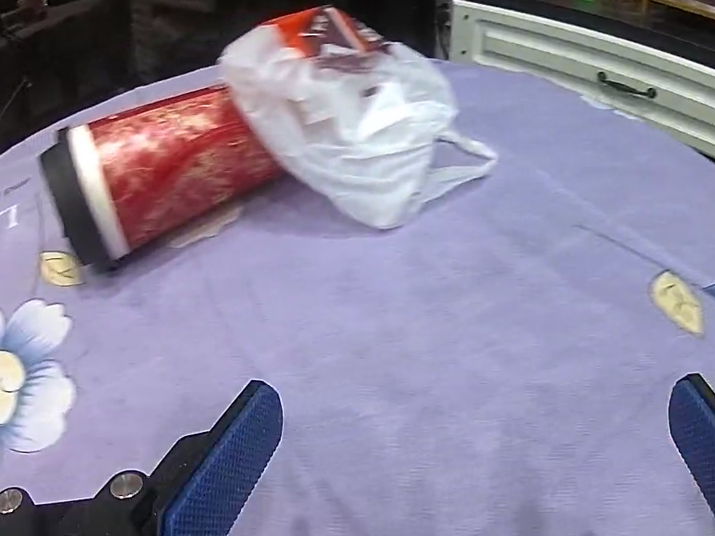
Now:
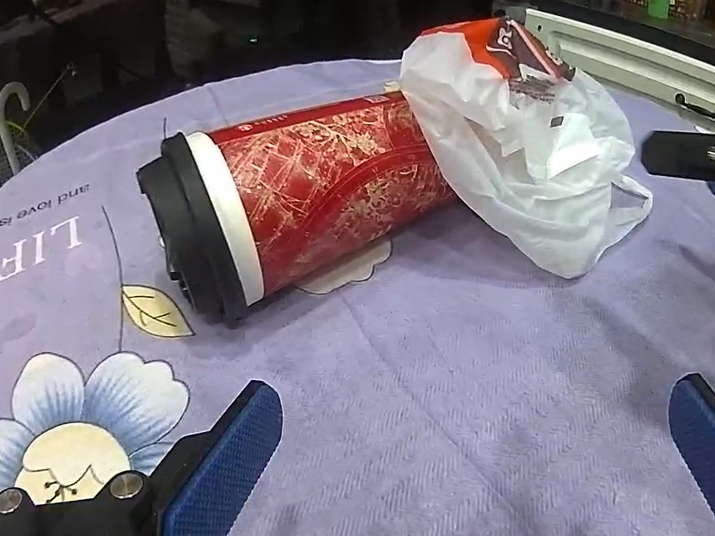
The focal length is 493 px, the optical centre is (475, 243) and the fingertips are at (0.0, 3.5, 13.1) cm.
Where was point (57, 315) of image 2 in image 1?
out of view
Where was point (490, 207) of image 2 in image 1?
[302, 167]
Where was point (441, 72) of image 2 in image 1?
[247, 58]
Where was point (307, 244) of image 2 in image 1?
[153, 203]
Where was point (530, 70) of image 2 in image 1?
[335, 48]
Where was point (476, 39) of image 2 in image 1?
[292, 27]
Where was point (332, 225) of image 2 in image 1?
[172, 187]
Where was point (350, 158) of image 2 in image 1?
[186, 133]
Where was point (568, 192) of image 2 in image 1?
[381, 152]
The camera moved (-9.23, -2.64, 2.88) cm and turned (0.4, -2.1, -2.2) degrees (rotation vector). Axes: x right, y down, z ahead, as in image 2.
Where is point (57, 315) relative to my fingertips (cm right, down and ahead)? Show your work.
Match in image 1: out of view, so can't triangulate
Depth ~ 19.3 cm
Right of the camera ~ -22.8 cm
Down from the camera ~ 3.9 cm
Offset = (right, down, depth) - fingertips = (-22.8, 3.9, 19.3) - (0.0, 3.5, 13.1) = (-22.8, 0.4, 6.2) cm
Between the fingers? no
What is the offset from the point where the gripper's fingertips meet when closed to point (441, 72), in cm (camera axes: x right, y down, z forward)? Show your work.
Match in image 1: (247, 58)
Lens distortion: too large to triangulate
Depth ~ 20.3 cm
Right of the camera ~ -1.5 cm
Down from the camera ~ -7.4 cm
Offset = (right, down, depth) - fingertips = (-1.5, -7.4, 20.3) - (0.0, 3.5, 13.1) = (-1.5, -10.9, 7.2) cm
Between the fingers? no
